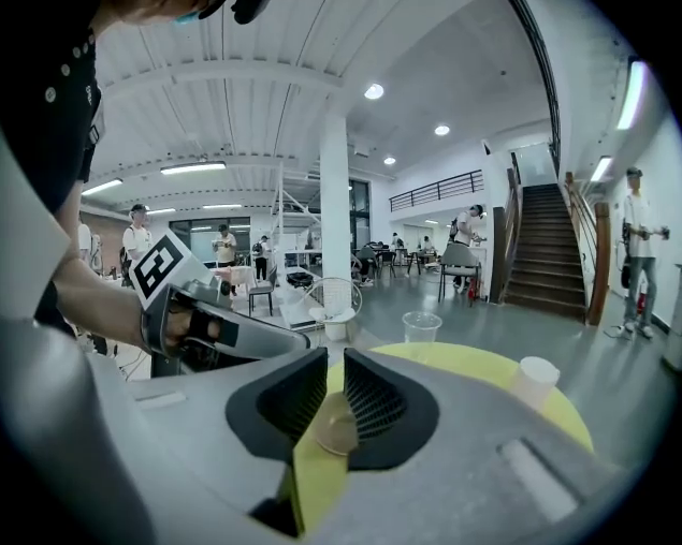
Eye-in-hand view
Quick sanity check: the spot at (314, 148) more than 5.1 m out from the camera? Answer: No
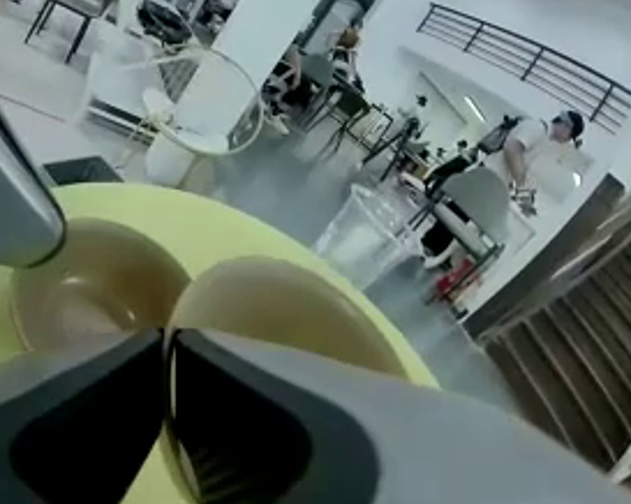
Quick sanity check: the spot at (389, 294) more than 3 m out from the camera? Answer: No
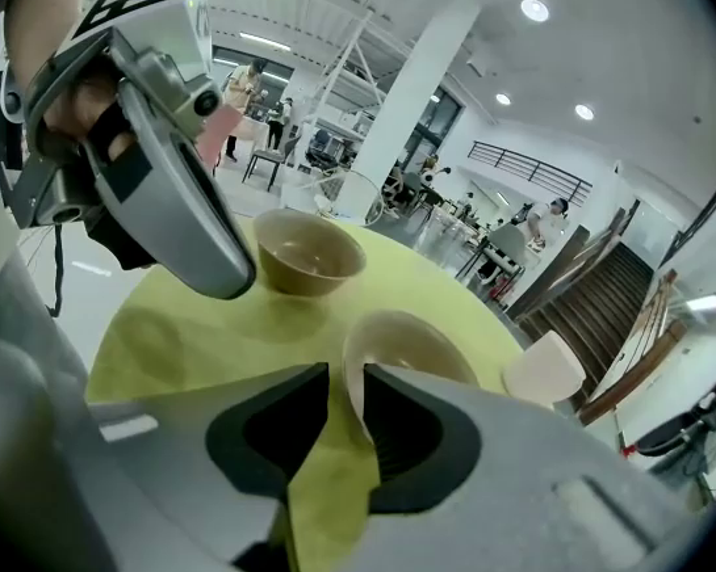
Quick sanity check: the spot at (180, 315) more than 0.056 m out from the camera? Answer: Yes
